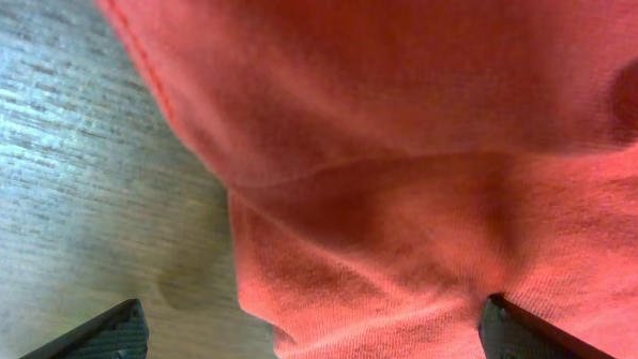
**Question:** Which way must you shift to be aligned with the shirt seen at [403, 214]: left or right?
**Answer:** Right.

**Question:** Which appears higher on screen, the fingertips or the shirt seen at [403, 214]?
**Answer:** The shirt seen at [403, 214].

